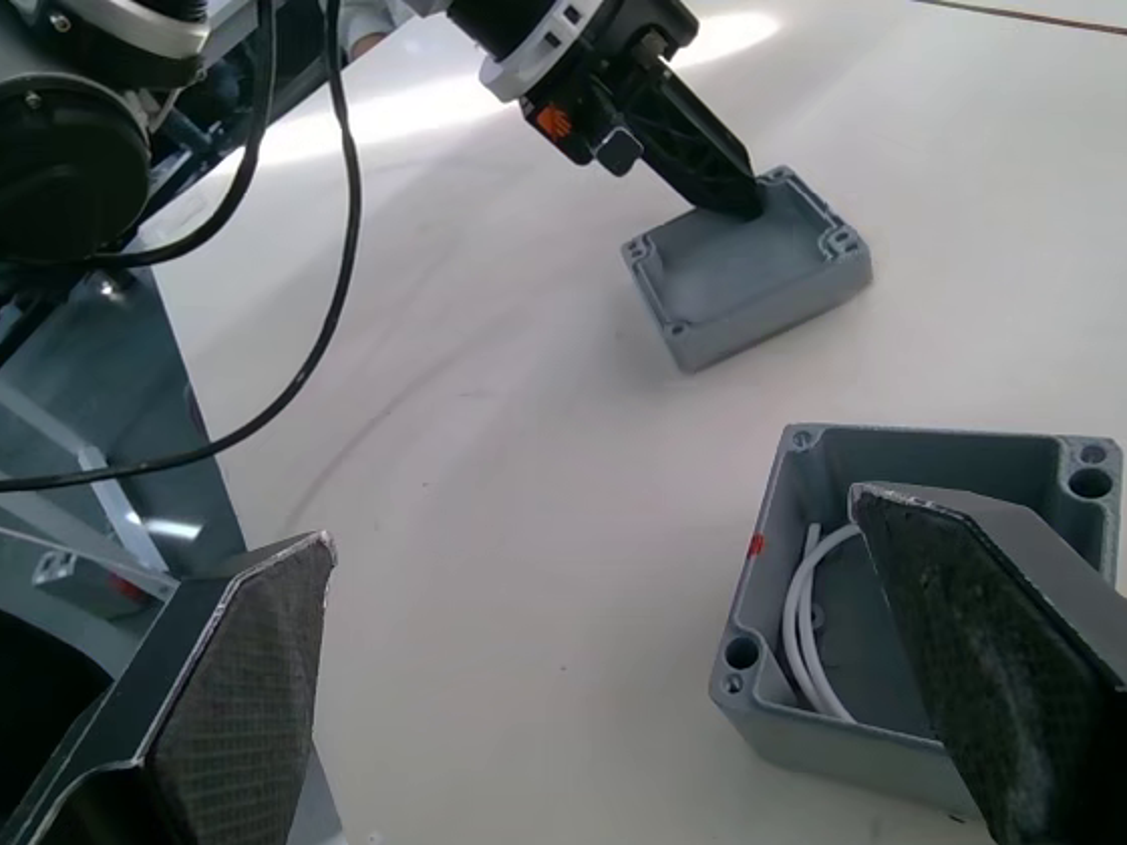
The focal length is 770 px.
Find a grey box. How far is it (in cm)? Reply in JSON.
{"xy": [725, 282], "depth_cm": 29.7}
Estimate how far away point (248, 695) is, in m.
0.07
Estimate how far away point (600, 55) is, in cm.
28.0
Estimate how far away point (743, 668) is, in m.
0.18
